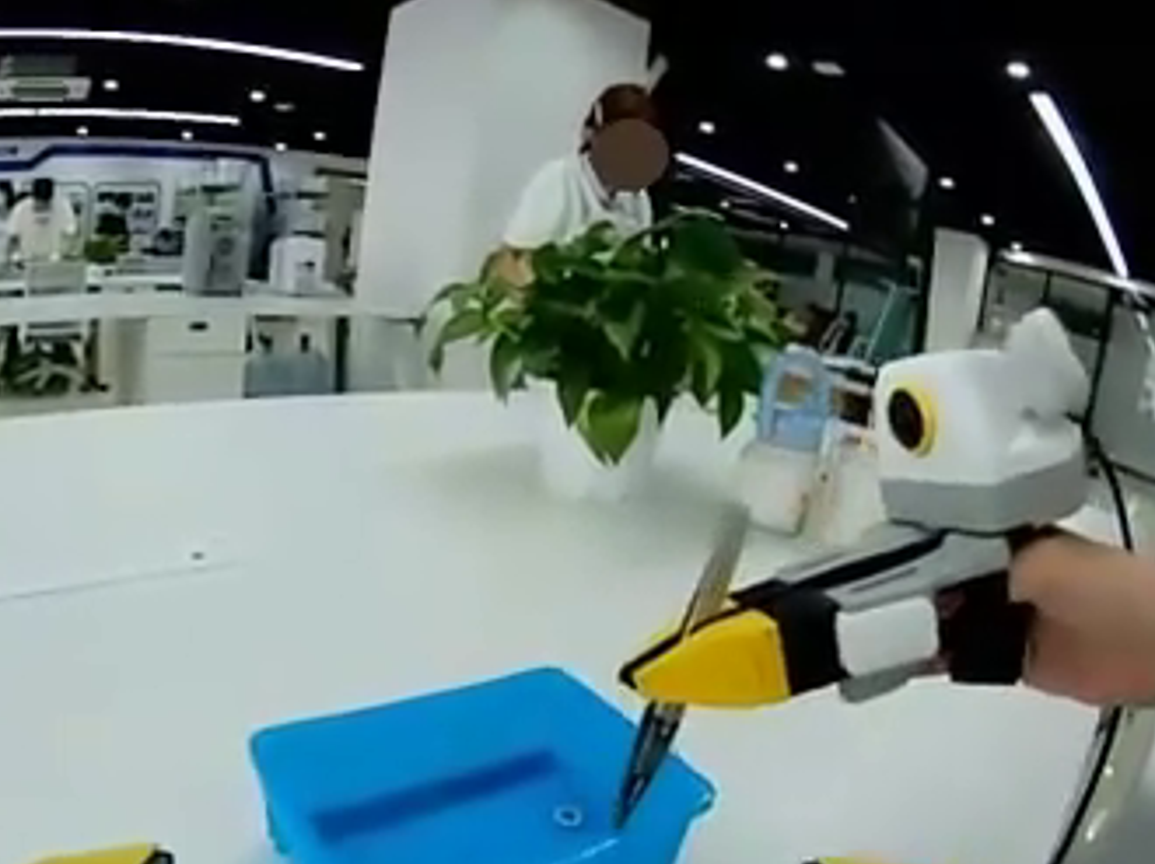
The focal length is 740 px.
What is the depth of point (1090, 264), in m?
3.855
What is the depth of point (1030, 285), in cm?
421.1
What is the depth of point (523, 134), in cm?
303.0
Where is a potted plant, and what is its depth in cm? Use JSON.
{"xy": [652, 316], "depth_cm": 70.5}
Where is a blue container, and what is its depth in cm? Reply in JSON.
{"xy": [435, 820], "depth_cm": 32.4}
